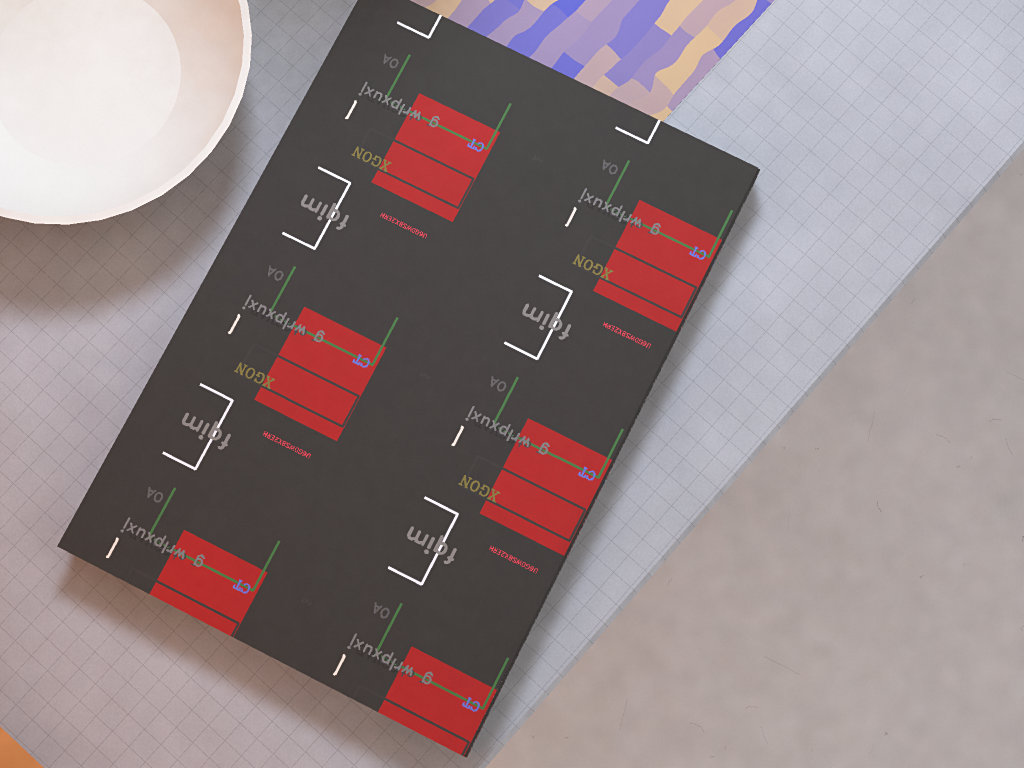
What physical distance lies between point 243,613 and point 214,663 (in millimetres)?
28

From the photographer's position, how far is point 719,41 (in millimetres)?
747

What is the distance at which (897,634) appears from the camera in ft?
5.263

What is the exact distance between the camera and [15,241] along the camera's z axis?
28.82 inches

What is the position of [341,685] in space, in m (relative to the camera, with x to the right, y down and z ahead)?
(-0.062, 0.110, 0.683)

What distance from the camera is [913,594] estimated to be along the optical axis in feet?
5.284

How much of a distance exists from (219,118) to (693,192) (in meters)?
0.183

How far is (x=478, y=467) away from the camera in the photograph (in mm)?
698

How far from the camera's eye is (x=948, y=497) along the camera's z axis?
64.01 inches

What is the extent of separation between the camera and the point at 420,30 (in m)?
0.729

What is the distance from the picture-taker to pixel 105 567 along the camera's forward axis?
0.691 metres

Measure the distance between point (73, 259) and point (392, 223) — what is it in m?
0.127

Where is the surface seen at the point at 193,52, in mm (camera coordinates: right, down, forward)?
(-126, -131, 738)

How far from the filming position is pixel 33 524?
712mm

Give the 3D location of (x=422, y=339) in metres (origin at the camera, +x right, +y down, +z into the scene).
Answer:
(-0.034, -0.017, 0.706)

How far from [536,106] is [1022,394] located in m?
1.025

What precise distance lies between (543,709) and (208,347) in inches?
37.16

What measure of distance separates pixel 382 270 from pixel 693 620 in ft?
3.119
